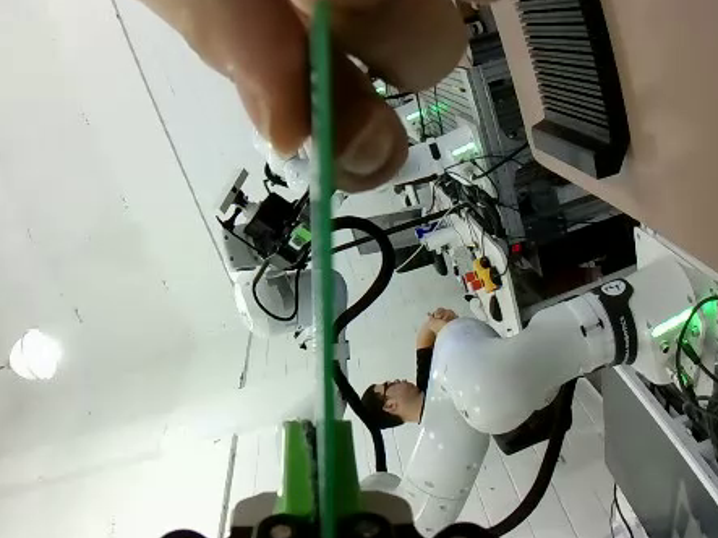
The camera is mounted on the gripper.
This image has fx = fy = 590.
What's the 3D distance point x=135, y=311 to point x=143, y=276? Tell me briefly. The real-world distance between point x=135, y=311 and point x=143, y=276 is approximately 0.4 m.
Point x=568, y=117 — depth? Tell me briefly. In this image, the depth of point x=568, y=117 is roughly 0.7 m.
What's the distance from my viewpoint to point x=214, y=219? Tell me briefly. Point x=214, y=219 is at a depth of 5.1 m.
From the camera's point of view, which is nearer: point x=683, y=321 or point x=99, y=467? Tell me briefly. Depth-wise, of point x=683, y=321 and point x=99, y=467, the nearer is point x=683, y=321.
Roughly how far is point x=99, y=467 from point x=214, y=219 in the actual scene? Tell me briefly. distance from point x=99, y=467 to point x=214, y=219 is roughly 2.4 m
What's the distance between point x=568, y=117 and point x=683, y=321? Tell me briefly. The straight-line distance between point x=568, y=117 and point x=683, y=321 is 0.4 m.
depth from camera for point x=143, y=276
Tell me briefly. The estimated depth of point x=143, y=276 from the camera is 5.2 m.
